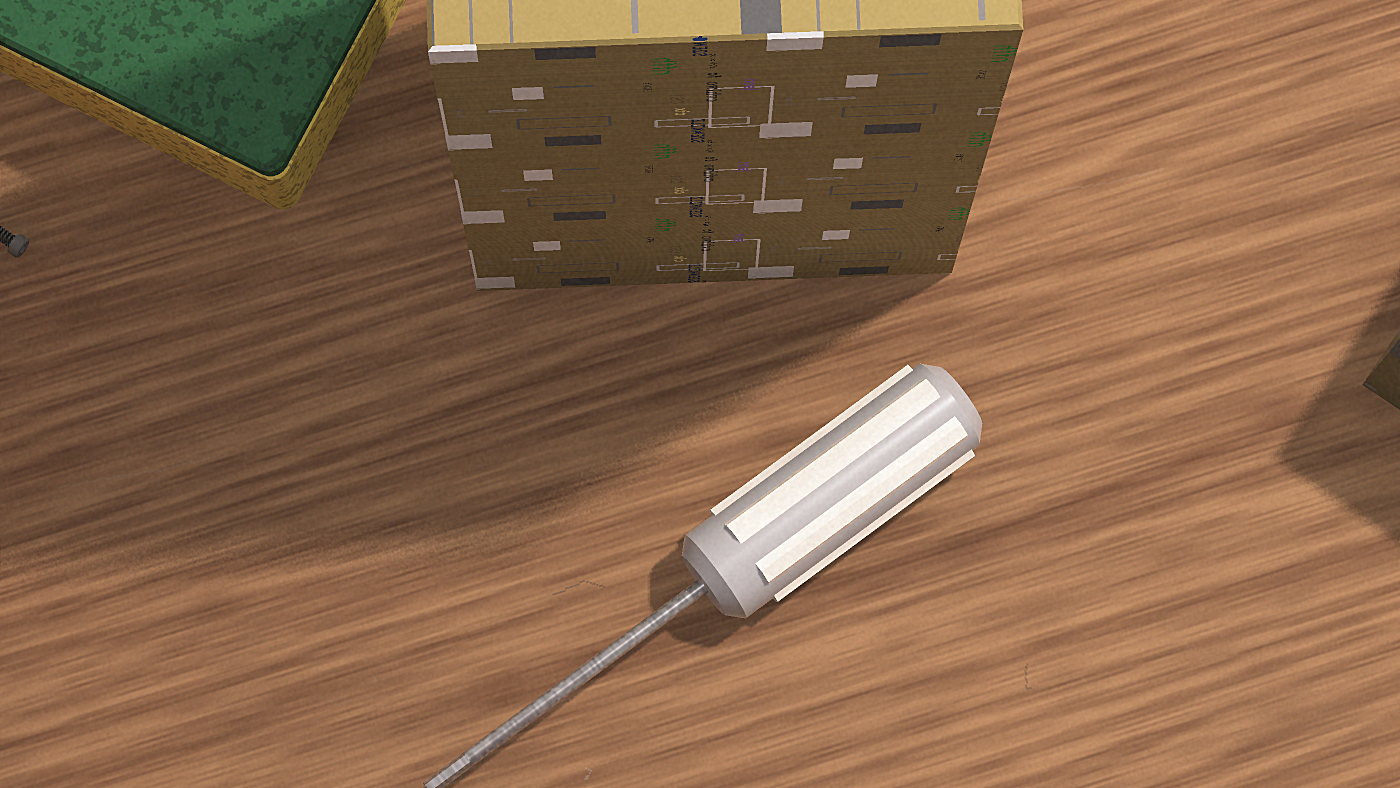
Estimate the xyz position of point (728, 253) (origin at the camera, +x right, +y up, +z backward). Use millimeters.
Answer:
(6, 28, -847)

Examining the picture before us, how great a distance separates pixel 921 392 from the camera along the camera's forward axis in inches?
33.30

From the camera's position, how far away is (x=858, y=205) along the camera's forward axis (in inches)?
31.94

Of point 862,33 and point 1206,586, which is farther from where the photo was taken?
point 1206,586

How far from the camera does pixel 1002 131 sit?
2.884 feet

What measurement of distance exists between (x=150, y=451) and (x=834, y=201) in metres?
0.157

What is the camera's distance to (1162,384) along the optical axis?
0.869 meters

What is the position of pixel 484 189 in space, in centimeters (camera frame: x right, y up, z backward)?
(-4.0, 3.8, -78.7)

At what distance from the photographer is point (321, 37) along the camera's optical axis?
84.6 centimetres

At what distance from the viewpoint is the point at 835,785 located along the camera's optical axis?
0.852m

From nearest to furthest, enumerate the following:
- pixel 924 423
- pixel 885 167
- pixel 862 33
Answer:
pixel 862 33 < pixel 885 167 < pixel 924 423

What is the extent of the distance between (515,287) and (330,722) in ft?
0.317

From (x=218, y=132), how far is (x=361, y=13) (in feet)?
0.122

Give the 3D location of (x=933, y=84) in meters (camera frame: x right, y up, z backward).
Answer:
(0.040, 0.053, -0.727)

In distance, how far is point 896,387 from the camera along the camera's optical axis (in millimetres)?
851

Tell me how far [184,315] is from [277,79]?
0.189ft

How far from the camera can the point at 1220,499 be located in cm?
86.4

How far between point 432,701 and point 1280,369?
186mm

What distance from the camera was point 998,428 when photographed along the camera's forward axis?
867mm

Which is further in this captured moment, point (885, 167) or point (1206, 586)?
point (1206, 586)

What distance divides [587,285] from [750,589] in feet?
0.247

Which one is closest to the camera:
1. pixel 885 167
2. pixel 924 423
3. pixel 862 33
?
pixel 862 33

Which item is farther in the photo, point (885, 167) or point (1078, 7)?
point (1078, 7)
